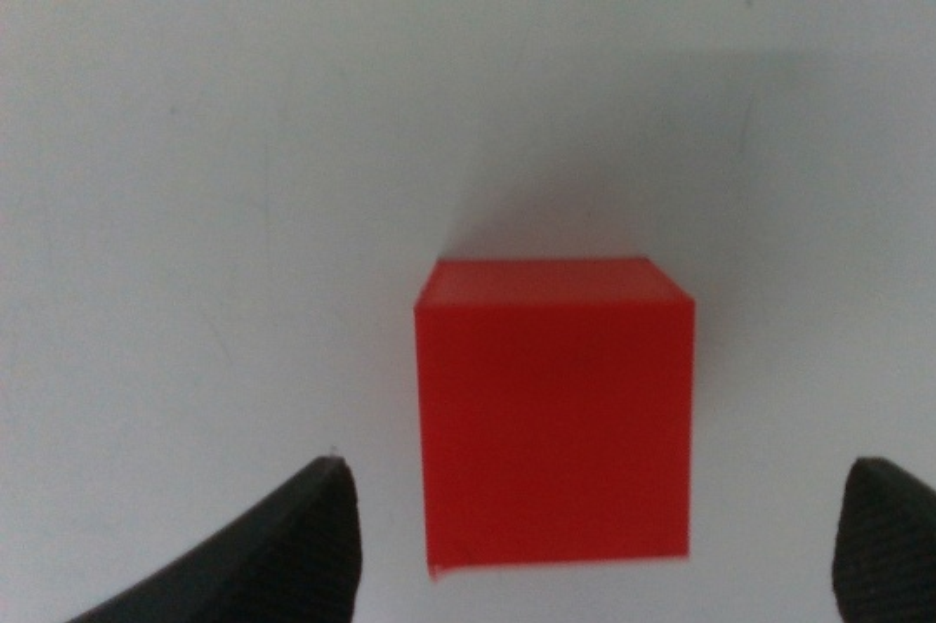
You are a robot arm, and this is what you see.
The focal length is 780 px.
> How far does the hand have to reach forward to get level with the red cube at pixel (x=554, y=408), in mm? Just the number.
21
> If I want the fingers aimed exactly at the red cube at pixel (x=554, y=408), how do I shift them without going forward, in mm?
left by 6 / up by 10
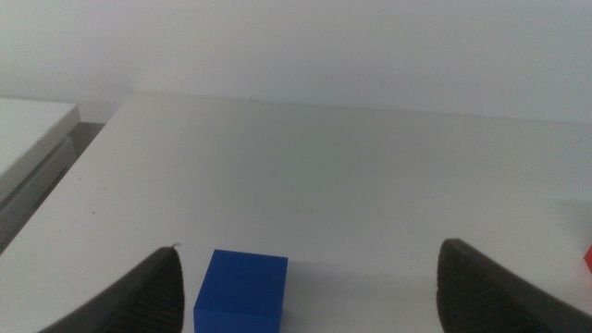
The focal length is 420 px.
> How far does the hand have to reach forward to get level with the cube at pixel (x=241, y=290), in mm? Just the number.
112
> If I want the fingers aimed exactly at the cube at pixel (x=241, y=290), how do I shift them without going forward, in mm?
left by 38 / down by 95
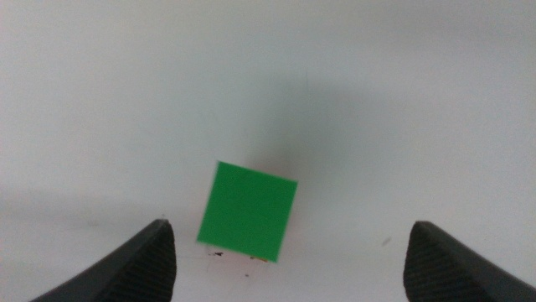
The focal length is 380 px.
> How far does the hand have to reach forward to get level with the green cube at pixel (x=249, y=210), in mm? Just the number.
77
